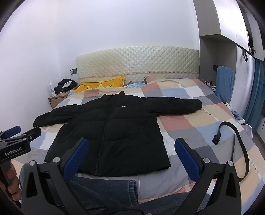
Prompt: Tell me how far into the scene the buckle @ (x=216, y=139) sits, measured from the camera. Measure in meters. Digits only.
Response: 0.388

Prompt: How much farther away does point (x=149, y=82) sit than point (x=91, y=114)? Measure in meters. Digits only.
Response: 0.513

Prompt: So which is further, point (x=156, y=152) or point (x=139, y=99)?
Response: point (x=139, y=99)

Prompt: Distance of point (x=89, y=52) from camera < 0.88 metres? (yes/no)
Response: no

